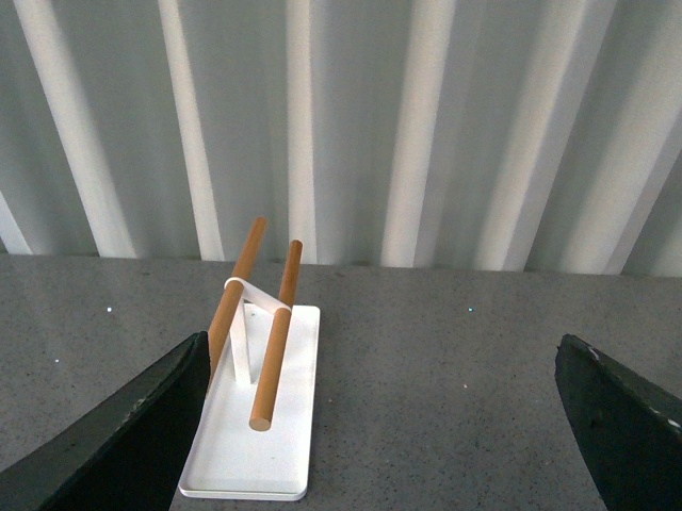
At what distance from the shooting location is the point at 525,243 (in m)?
0.661

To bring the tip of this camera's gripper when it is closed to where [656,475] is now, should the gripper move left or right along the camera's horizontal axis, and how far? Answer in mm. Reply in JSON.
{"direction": "right", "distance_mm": 45}

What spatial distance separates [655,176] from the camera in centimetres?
57.9

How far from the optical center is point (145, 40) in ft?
1.710

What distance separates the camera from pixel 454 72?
1.665 ft

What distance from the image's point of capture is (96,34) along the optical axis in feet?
1.635

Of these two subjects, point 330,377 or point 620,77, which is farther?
point 620,77

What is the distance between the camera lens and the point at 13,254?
0.659 metres

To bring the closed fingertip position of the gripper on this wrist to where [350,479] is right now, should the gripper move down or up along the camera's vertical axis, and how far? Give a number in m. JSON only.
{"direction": "down", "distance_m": 0.169}

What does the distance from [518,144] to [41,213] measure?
705 millimetres

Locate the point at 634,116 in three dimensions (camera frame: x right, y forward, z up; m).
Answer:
(0.383, 0.550, 0.190)

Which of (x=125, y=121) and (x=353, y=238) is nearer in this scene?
(x=125, y=121)

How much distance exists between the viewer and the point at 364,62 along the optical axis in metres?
0.523

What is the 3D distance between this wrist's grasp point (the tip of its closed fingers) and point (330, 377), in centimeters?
38.2

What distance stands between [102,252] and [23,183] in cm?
14.0

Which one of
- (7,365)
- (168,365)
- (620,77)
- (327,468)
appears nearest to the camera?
(168,365)

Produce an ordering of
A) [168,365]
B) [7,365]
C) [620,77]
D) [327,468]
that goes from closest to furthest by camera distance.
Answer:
[168,365], [327,468], [7,365], [620,77]

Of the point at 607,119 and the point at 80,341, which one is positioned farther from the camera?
the point at 607,119

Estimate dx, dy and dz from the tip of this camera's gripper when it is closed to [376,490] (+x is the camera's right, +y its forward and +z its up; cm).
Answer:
(2.2, 26.0, -17.4)

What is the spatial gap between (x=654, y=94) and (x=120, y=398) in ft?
2.188

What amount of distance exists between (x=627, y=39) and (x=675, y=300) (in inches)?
14.79

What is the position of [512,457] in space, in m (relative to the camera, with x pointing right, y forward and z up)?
(0.160, 0.394, -0.182)

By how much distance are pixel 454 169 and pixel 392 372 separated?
29.9cm

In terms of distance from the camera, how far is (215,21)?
483 mm

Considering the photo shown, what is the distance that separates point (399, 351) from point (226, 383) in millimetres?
200

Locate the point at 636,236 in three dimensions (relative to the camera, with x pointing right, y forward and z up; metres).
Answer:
(0.454, 0.647, 0.038)

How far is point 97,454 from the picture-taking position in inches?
2.44
